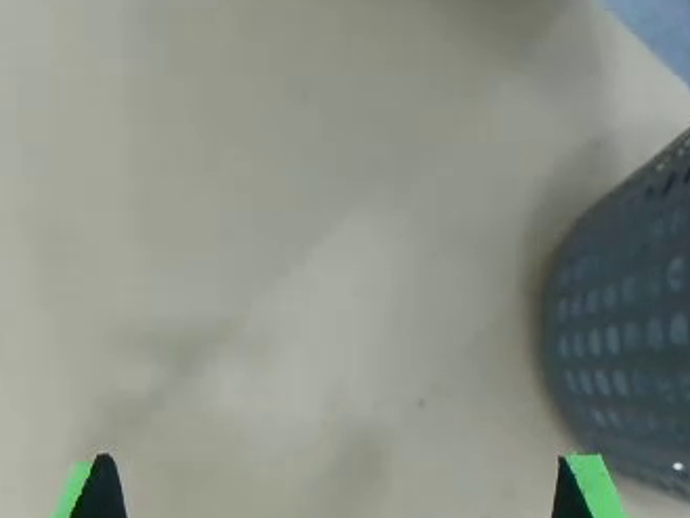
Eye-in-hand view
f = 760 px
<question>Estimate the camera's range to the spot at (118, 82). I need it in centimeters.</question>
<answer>42.8 cm.</answer>
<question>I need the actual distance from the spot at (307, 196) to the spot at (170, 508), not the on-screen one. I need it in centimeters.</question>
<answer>19.4 cm.</answer>
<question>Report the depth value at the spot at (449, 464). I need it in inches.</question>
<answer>17.2 in.</answer>
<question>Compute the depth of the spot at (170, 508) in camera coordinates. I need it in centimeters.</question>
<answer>39.8 cm.</answer>
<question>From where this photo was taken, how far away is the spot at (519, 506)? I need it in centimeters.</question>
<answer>44.2 cm.</answer>
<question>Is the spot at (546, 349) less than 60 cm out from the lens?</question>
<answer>Yes.</answer>
